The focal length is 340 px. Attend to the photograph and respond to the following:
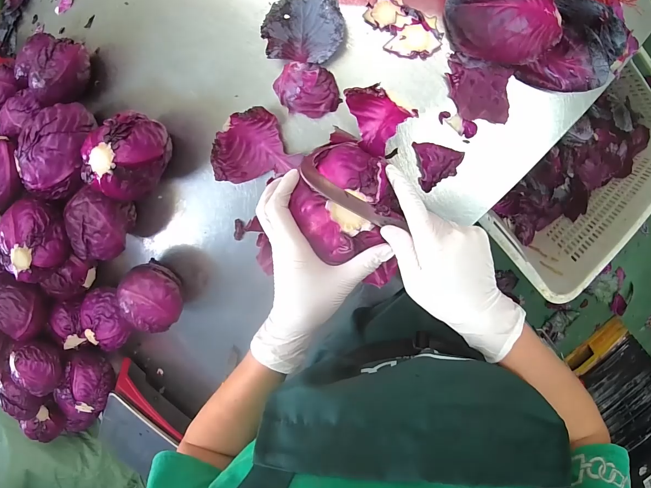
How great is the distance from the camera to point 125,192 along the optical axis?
0.335 metres

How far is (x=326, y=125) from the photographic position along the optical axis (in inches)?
14.31

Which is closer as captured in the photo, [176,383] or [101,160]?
[101,160]

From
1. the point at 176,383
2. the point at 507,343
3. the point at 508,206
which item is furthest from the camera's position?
the point at 508,206

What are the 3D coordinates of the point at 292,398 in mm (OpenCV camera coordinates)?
(-23, 111, 224)

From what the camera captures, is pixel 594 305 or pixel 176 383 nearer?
pixel 176 383

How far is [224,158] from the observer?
38.3 cm

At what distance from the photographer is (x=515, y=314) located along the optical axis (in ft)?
0.845

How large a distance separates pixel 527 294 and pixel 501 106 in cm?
106.4

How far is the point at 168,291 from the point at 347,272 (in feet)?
0.851

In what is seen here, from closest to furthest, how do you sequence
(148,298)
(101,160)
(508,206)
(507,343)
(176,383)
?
(507,343) < (101,160) < (148,298) < (176,383) < (508,206)

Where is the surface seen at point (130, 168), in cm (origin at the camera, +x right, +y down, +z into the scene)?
(-21.2, -8.8, 32.0)

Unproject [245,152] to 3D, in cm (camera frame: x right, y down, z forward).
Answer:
(-9.5, -11.0, 38.6)

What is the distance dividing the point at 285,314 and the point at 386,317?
141 millimetres

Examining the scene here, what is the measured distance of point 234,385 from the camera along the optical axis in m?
0.299

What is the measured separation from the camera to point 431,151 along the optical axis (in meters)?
0.344

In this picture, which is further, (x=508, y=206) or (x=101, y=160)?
(x=508, y=206)

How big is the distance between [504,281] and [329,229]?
1095 millimetres

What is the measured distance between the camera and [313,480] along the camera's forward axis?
6.49 inches

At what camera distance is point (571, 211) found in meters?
0.684

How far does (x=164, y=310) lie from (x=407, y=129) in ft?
1.229

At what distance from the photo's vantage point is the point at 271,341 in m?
0.291

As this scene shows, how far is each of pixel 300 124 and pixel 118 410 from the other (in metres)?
0.536
